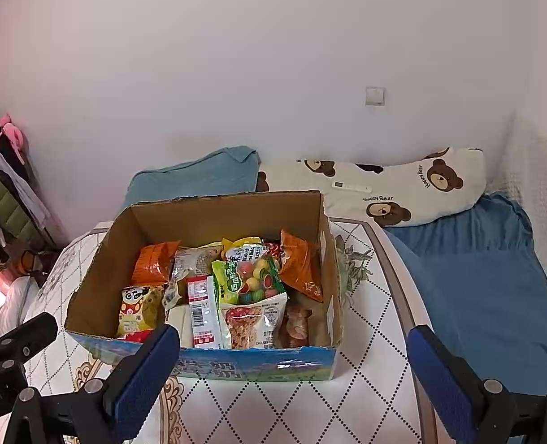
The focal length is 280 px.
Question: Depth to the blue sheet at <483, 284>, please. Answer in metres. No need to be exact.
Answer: Roughly 0.71 m.

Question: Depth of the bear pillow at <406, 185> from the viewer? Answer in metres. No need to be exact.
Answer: Roughly 1.02 m.

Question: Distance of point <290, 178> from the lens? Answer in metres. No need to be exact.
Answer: Roughly 1.16 m.

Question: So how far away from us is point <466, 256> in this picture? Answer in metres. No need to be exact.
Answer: Roughly 0.82 m.

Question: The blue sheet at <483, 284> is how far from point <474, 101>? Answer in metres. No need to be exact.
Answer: Roughly 0.82 m.

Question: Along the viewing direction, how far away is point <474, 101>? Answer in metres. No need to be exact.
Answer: Roughly 0.92 m.

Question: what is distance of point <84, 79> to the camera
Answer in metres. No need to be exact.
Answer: Roughly 1.01 m.

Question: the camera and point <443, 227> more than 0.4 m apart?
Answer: Yes.

